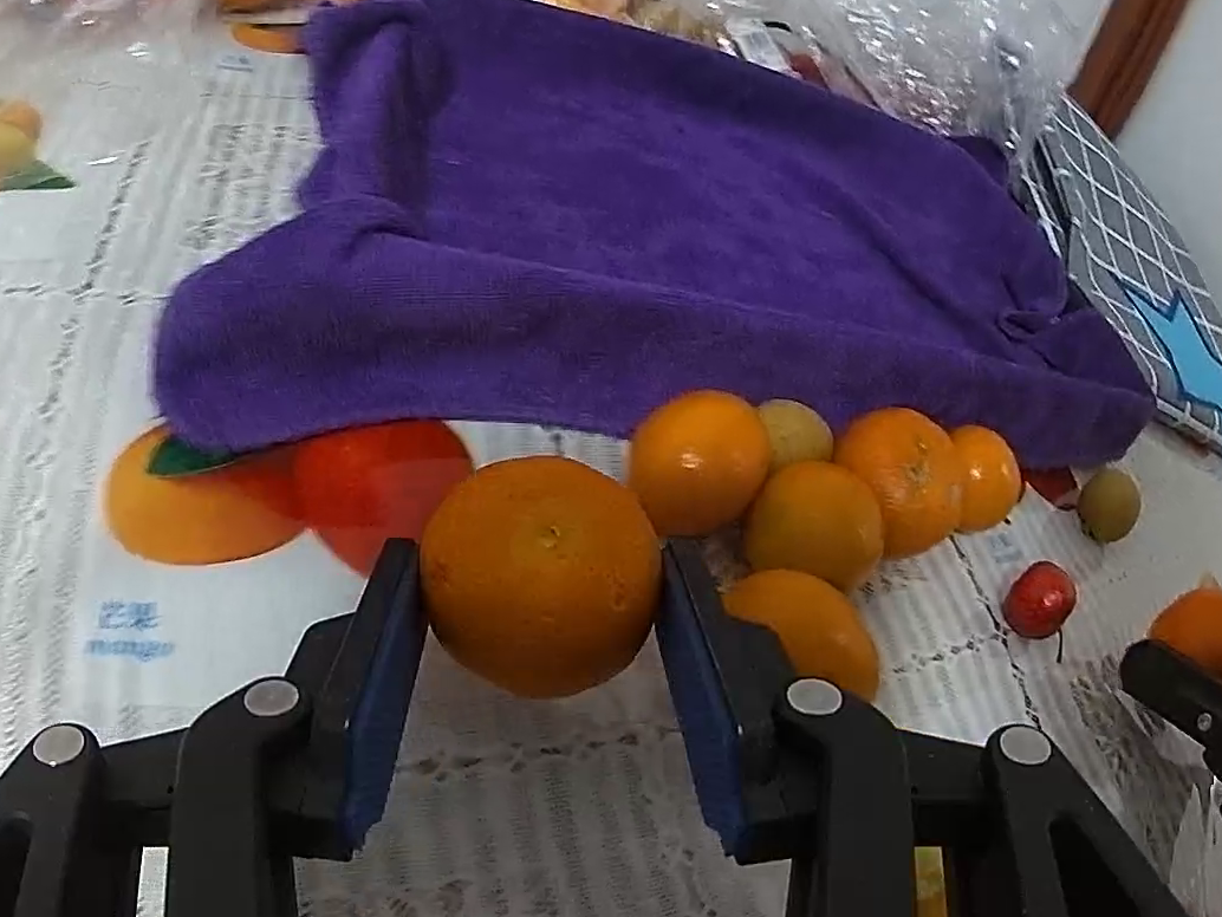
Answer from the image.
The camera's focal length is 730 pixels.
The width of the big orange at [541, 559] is four centimetres.
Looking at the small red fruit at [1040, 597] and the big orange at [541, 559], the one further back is the small red fruit.
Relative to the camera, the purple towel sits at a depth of twenty-four centimetres.
